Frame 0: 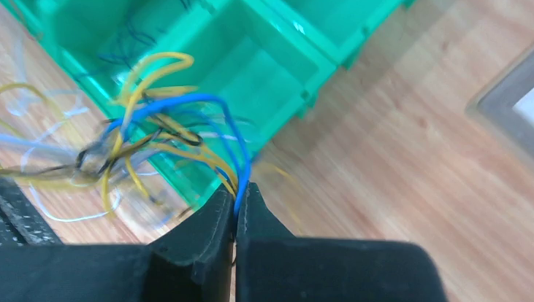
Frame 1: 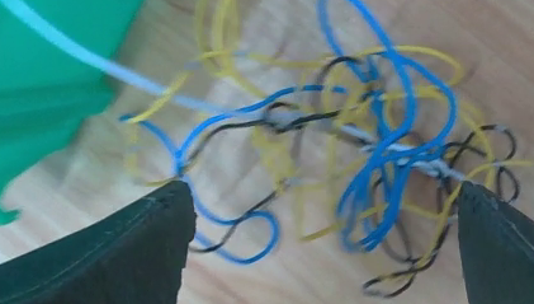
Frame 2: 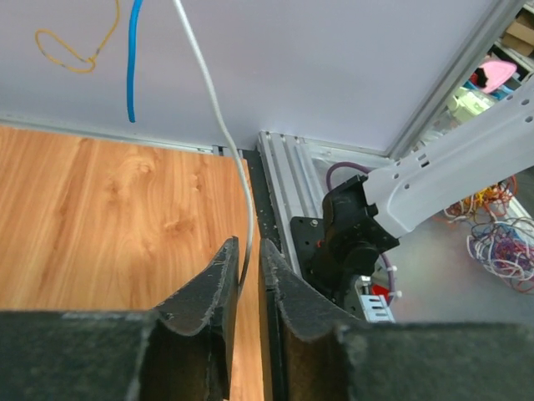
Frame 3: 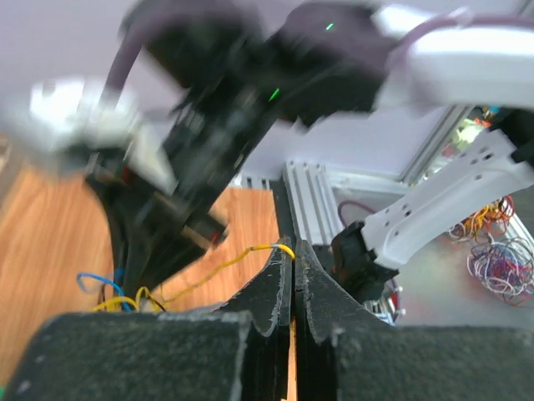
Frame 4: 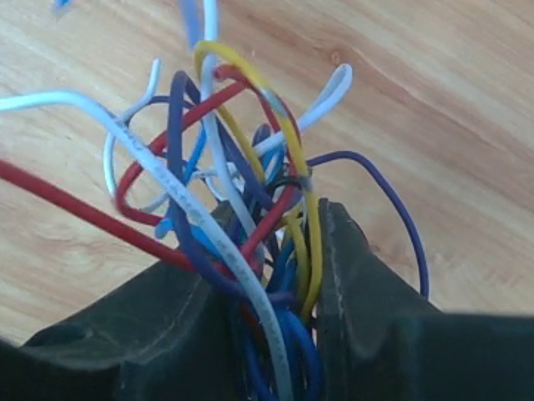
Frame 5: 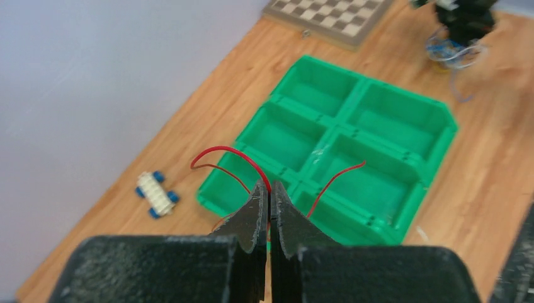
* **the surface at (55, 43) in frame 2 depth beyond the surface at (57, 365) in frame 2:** 0.474m
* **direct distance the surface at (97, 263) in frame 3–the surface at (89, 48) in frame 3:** 0.313m
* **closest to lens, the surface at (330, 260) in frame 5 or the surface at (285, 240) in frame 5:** The surface at (330, 260) in frame 5
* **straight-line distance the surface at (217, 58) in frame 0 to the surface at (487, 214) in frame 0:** 0.310m
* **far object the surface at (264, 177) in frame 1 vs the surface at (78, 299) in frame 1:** The surface at (264, 177) in frame 1
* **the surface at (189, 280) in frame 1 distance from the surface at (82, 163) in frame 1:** 0.067m
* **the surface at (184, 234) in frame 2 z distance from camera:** 0.470m
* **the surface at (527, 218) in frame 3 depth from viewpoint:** 2.294m
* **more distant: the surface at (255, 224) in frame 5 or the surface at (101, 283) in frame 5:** The surface at (255, 224) in frame 5
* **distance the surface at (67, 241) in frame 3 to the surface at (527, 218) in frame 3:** 2.708m
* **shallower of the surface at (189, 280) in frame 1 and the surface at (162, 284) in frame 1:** The surface at (162, 284) in frame 1
